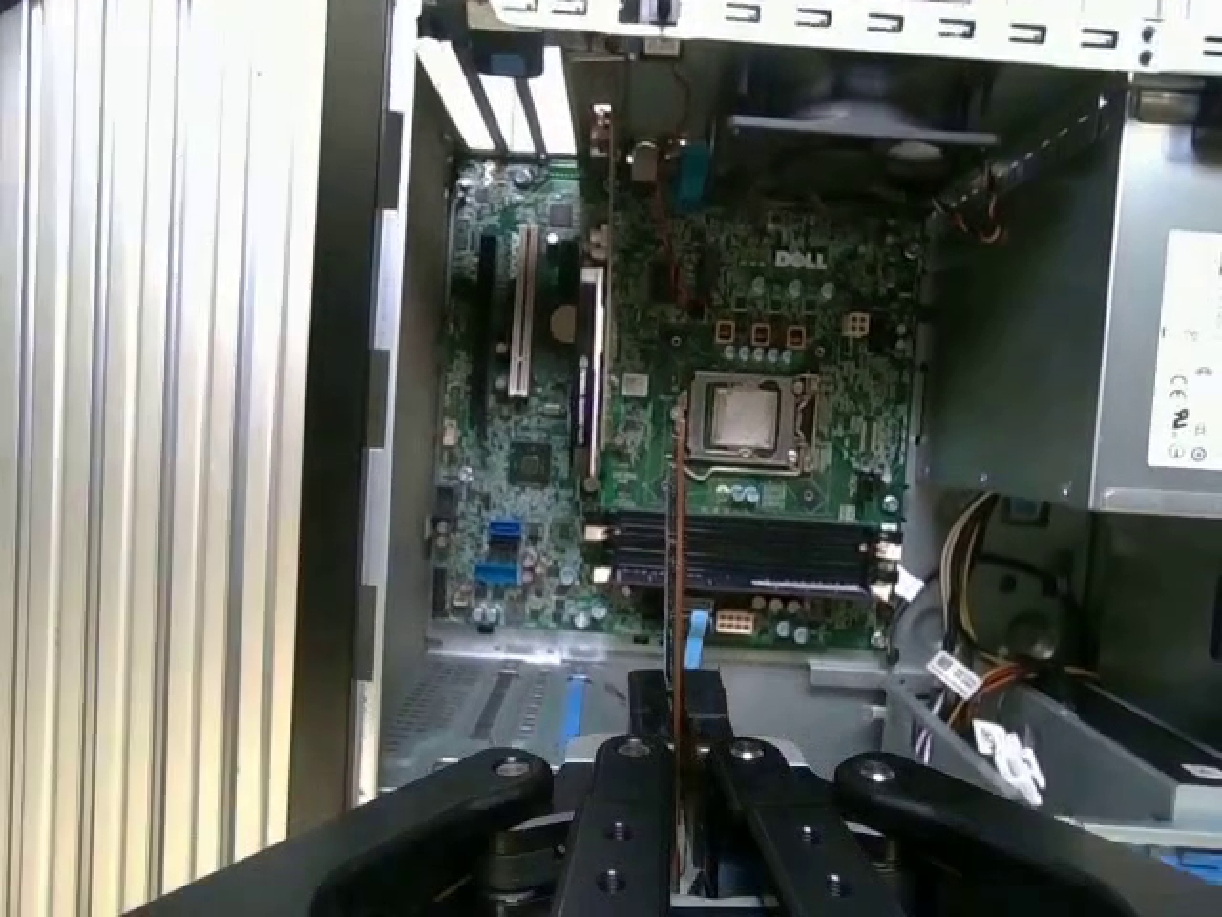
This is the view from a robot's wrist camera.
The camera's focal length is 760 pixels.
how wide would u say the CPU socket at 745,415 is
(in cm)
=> about 5.5 centimetres
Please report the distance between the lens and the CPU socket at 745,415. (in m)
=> about 0.390 metres
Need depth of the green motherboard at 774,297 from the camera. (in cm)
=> about 39.2 centimetres
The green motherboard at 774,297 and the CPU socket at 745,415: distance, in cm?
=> about 6.4 centimetres
